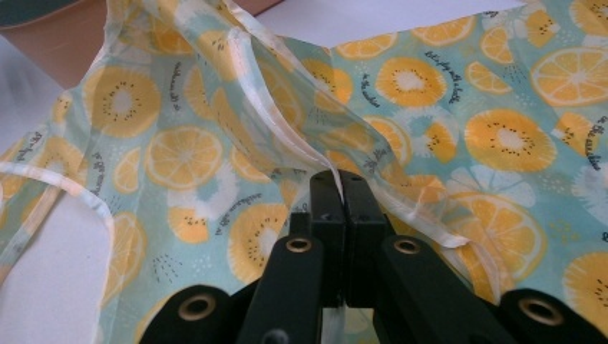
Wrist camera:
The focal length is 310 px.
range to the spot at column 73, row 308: 0.171 m
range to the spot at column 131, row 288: 0.166 m
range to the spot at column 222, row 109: 0.139 m
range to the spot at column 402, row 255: 0.066 m
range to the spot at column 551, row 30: 0.216 m
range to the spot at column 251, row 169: 0.199 m
